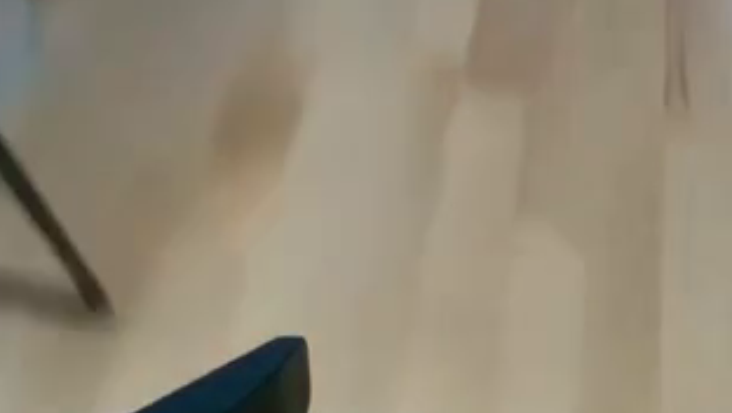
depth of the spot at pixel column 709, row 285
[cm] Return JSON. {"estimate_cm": 43.3}
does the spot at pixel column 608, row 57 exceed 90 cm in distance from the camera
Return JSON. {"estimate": false}
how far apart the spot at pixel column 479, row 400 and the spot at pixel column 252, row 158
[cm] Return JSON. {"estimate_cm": 19.7}
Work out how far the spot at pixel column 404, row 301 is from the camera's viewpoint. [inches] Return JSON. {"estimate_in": 16.7}
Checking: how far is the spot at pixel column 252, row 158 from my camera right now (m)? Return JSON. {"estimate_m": 0.470}
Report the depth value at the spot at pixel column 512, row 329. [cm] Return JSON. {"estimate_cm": 41.6}
